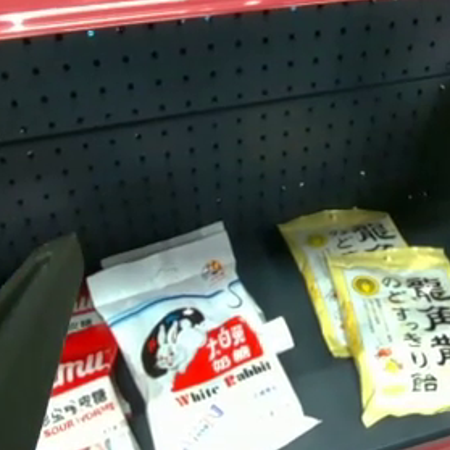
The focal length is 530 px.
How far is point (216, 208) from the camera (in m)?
0.575
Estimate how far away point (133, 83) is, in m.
0.456
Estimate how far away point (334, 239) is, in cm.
58.6
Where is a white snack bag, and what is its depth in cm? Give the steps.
Pixel: (176, 308)
Edges: (139, 388), (265, 327)
Span in the image = sqrt((265 - 139)^2 + (388 - 327)^2) = 140 px
True span ≈ 12.3 cm
Depth = focal length * true span / span in the image = 530 * 12.3 / 140 = 46.6 cm
